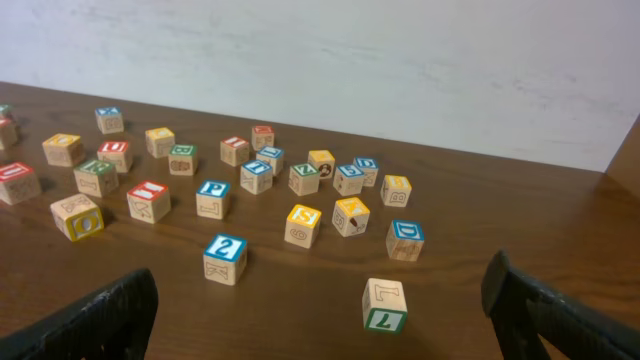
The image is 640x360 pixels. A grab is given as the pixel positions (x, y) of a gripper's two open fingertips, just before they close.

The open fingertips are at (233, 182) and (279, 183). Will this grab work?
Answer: Yes

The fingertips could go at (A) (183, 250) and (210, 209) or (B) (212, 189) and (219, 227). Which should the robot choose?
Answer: B

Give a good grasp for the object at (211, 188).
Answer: [[193, 202], [237, 210]]

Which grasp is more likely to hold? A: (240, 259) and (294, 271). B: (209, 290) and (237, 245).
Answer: B

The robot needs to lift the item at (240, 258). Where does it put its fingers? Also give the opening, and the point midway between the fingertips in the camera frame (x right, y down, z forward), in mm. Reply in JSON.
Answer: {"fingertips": [[200, 259], [253, 274]], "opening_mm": 53, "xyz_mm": [-83, 81, 299]}

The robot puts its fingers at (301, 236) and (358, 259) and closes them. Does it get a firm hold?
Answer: No

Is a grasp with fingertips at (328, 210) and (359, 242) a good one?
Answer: Yes

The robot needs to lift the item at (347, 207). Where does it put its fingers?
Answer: [[322, 215], [375, 233]]

